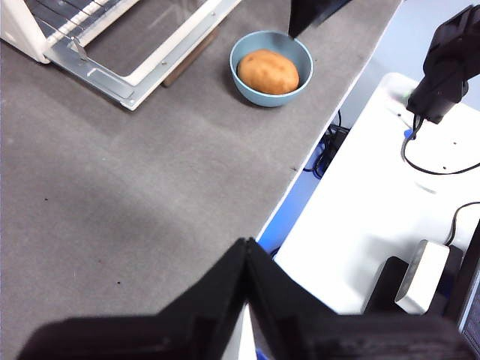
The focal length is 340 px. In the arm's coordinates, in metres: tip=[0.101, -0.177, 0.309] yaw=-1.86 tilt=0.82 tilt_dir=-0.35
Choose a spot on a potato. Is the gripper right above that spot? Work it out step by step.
Potato: pixel (265, 70)
Where the gripper would land: (231, 323)
Error right in the image ≈ 0.044 m
Error up in the image ≈ 0.325 m
Image right, in the arm's axes = (cos(yaw), sin(yaw)) = (cos(-1.86), sin(-1.86)) = (-0.285, -0.958)
Image up, in the arm's axes = (-sin(yaw), cos(yaw)) = (0.958, -0.285)
Move = error right · image right + error up · image up = 0.044 · (-0.285, -0.958) + 0.325 · (0.958, -0.285) = (0.299, -0.135) m
New position = tip + move = (0.101, -0.177) + (0.299, -0.135) = (0.400, -0.312) m
Distance to move = √(0.299² + (-0.135)²) = 0.328 m
Lined up (within 0.02 m)? 0.328 ≥ 0.02, so no
